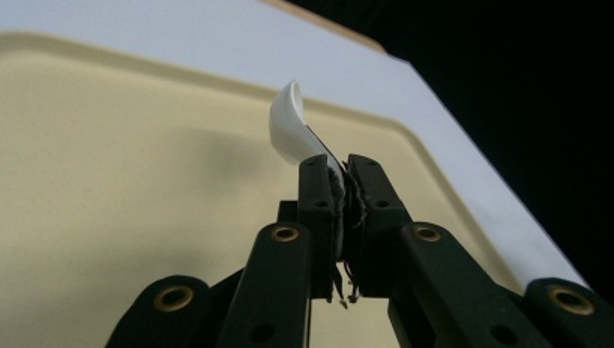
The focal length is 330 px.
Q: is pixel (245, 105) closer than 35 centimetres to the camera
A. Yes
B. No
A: A. Yes
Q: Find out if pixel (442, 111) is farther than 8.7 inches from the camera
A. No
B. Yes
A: B. Yes
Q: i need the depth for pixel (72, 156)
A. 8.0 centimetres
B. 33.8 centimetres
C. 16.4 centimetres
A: C. 16.4 centimetres
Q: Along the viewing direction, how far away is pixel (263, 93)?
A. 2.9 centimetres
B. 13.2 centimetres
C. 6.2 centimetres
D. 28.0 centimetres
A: D. 28.0 centimetres
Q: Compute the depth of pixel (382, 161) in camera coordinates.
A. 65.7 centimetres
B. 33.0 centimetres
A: B. 33.0 centimetres
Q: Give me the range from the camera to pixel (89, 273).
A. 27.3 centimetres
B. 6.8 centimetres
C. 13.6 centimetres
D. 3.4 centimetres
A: C. 13.6 centimetres
